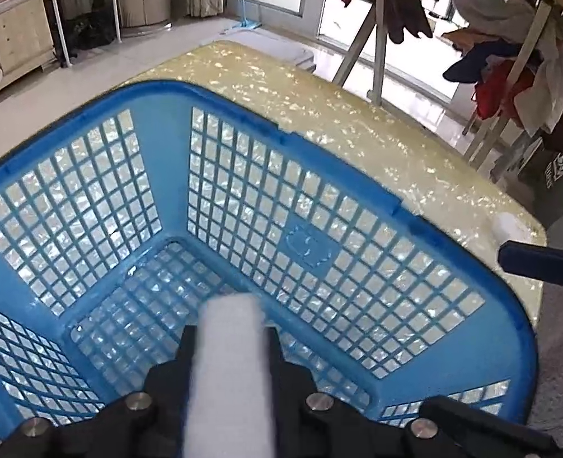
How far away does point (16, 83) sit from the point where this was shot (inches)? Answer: about 41.9 in
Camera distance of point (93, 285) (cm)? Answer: about 21.9 cm
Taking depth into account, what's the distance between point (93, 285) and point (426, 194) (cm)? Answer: about 33.7 cm
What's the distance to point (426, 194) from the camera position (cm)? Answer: about 35.6 cm
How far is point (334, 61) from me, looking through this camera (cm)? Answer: about 149.9 cm
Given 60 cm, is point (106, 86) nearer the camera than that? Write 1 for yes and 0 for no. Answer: 0
